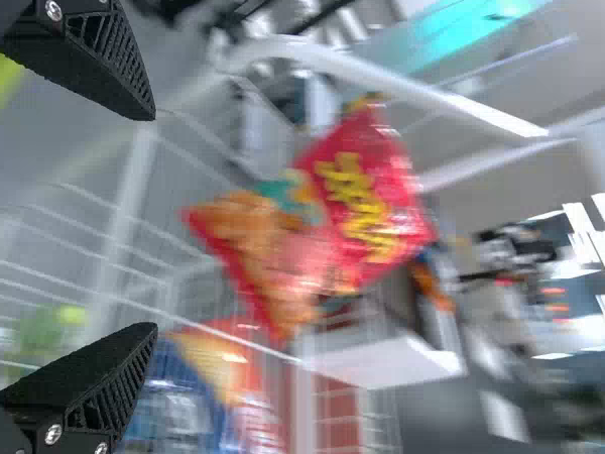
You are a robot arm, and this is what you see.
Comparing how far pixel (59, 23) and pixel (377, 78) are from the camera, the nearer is pixel (59, 23).
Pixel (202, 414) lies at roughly 13.6 inches from the camera.
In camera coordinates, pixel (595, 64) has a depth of 60.3 inches.
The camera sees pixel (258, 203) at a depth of 14.7 inches.
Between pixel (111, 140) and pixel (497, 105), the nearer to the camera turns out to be pixel (111, 140).
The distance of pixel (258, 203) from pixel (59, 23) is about 11.4 inches.
